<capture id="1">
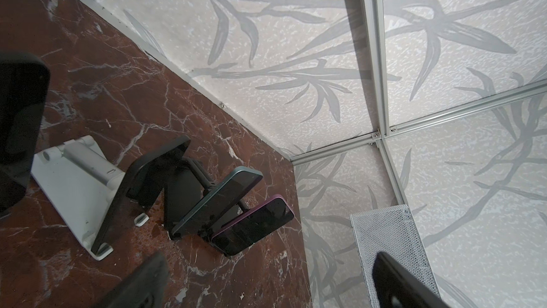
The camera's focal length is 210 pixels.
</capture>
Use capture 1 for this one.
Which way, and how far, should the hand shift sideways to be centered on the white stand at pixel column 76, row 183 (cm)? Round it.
left 21
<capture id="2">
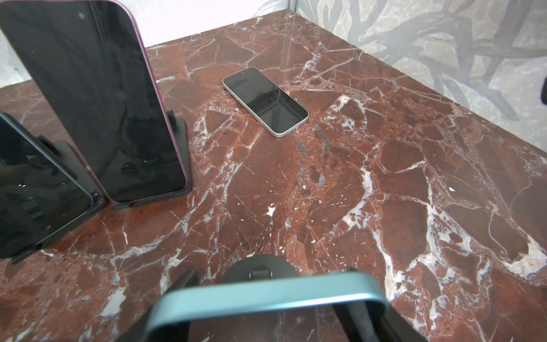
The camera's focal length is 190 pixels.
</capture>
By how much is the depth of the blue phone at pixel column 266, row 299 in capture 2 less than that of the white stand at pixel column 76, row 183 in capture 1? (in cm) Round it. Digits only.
18
